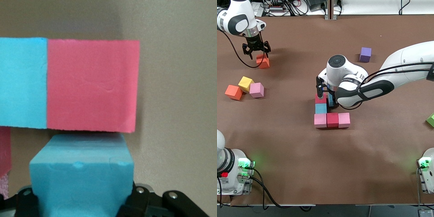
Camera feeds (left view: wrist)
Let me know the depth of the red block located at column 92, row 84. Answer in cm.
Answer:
I'd say 11.1 cm.
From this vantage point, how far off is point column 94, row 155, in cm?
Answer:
Around 10.7 cm.
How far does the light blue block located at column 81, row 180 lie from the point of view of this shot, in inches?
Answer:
I'd say 3.9 in.
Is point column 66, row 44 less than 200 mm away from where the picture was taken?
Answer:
yes
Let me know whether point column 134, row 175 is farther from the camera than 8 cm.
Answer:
yes
